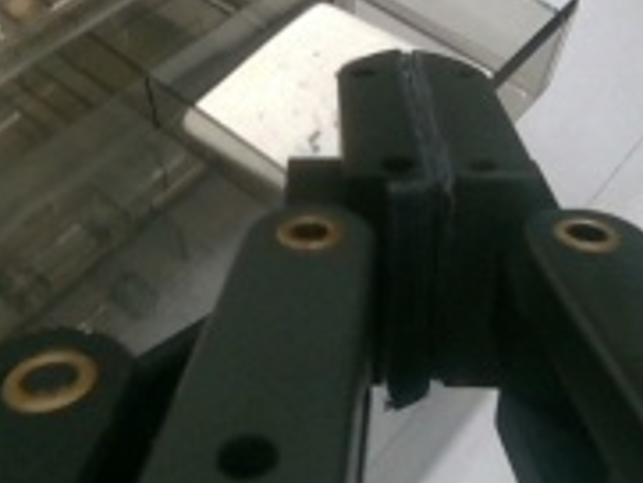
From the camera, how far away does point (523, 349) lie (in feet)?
0.274

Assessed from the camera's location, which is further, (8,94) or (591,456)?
(8,94)

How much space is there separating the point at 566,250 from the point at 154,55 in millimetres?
134

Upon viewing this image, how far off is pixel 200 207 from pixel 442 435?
0.311ft

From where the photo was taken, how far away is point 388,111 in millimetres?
101

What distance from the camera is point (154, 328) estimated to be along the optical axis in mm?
234

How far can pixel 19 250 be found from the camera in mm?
182

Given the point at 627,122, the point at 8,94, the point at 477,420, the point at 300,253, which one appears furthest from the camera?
the point at 627,122

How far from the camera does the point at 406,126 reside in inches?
3.86

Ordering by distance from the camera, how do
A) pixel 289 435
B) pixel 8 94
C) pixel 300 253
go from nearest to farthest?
1. pixel 289 435
2. pixel 300 253
3. pixel 8 94

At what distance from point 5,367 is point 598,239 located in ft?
0.193

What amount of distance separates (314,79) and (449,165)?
90 mm

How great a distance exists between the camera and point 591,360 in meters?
0.066

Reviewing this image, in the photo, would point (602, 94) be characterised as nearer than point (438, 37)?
No

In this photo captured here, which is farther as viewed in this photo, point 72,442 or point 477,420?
point 477,420

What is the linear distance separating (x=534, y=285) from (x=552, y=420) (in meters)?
0.014

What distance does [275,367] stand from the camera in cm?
6.4

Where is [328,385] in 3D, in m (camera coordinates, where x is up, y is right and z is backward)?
(-0.011, 0.001, -0.062)

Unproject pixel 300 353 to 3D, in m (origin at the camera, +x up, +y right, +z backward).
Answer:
(-0.009, -0.002, -0.065)

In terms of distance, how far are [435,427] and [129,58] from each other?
0.414 feet

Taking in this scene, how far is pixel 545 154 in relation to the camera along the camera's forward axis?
27.4 cm

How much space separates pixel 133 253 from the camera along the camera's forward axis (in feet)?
0.708

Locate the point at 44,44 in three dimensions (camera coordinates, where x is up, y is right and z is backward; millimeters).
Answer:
(41, -57, -158)
